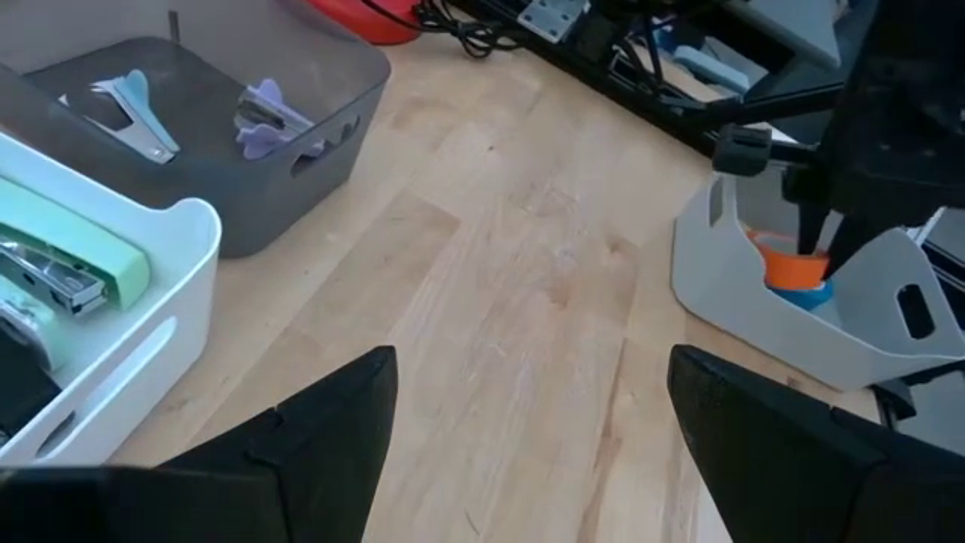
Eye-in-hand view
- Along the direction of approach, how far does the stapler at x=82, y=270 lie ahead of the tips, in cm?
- ~10.4 cm.
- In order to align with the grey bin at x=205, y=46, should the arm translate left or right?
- Left.
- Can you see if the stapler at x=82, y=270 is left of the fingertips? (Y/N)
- Y.
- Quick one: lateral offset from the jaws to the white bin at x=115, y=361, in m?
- Left by 0.129 m.
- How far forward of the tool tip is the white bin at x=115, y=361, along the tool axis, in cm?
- ~3.9 cm.
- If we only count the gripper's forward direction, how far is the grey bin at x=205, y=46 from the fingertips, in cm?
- ~26.6 cm.
